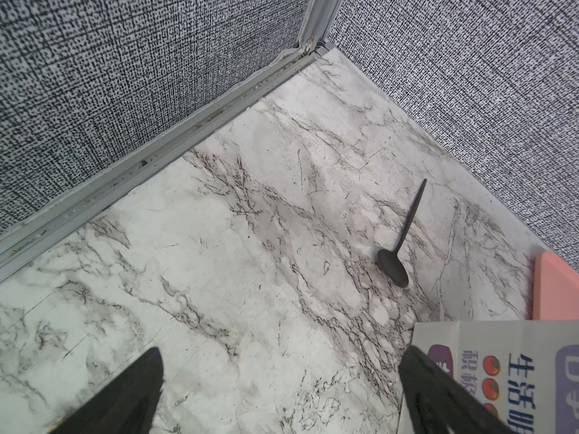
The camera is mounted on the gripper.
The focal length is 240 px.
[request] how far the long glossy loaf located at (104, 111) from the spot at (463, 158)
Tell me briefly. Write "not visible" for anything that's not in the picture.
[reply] not visible
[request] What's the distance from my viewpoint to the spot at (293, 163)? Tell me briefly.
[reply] It's about 12.6 inches away.
